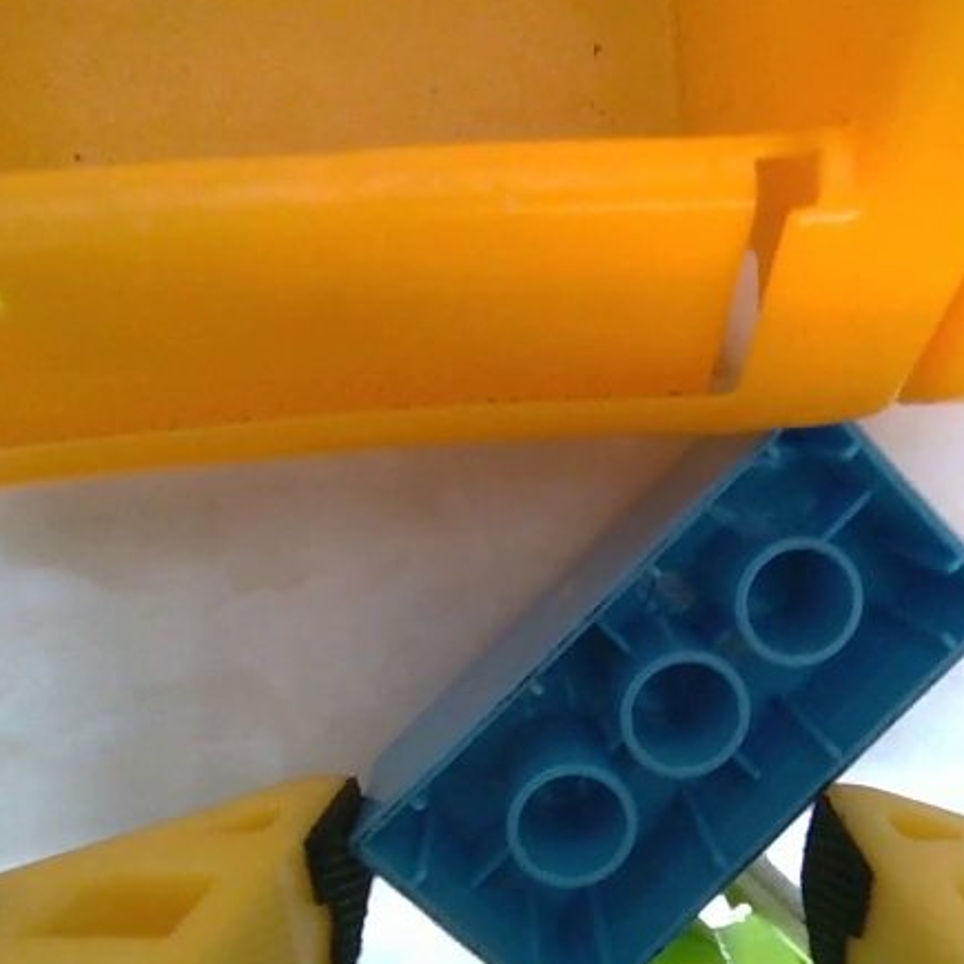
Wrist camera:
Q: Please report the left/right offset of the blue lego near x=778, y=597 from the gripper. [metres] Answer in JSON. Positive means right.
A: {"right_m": 0.019}
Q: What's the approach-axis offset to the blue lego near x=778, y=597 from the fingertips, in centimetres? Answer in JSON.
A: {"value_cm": 0.6}
